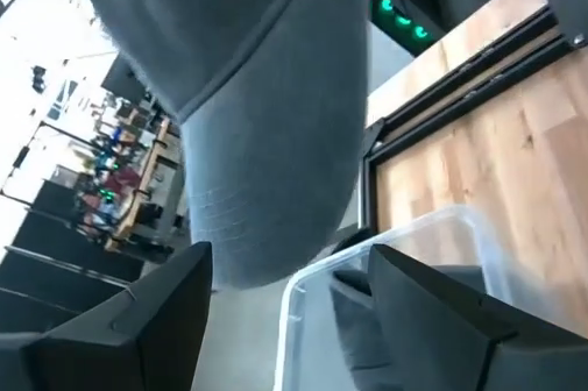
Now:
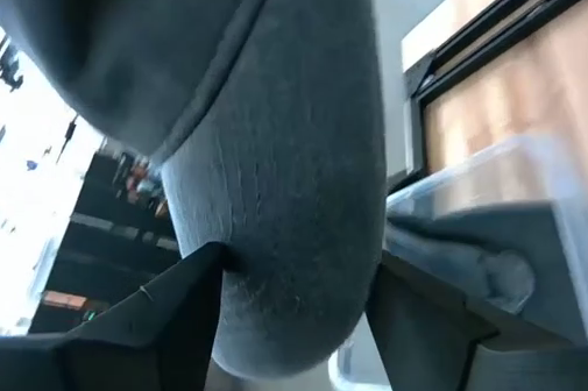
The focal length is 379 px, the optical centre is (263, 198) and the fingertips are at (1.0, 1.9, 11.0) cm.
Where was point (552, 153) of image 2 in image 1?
[482, 222]
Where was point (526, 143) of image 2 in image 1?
[462, 213]
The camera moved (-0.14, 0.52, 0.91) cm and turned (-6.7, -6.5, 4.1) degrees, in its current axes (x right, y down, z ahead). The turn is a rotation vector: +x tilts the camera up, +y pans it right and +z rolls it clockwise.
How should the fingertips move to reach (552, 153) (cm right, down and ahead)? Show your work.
In image 1: (482, 222)
Lens distortion: small, but the parallax is too slight for a reliable depth
Depth by eye ≈ 25.4 cm
Right of the camera ≈ 19.7 cm
Down from the camera ≈ -3.1 cm
Offset = (right, down, depth) - fingertips = (19.7, -3.1, 25.4) - (1.0, 1.9, 11.0) = (18.7, -5.0, 14.4) cm
Is that point where the fingertips would close? no
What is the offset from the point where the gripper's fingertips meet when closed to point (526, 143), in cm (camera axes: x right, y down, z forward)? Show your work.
In image 1: (462, 213)
Lens distortion: small
With the camera's turn undone = (462, 213) rotated by (6.7, 6.5, -4.1) degrees = (521, 151)
Disparity in y = 151 - 143 = 8 px, too small to triangulate
Depth by eye ≈ 27.0 cm
Right of the camera ≈ 19.0 cm
Down from the camera ≈ -3.9 cm
Offset = (right, down, depth) - fingertips = (19.0, -3.9, 27.0) - (1.0, 1.9, 11.0) = (18.0, -5.8, 16.0) cm
Is that point where the fingertips would close? no
